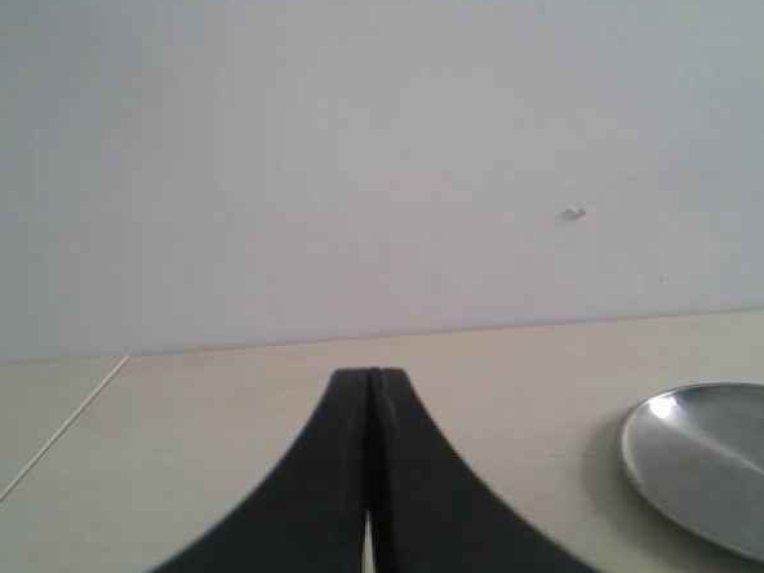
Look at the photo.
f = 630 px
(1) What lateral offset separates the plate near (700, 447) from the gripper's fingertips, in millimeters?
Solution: right: 237 mm
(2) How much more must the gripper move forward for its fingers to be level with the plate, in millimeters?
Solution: 280 mm
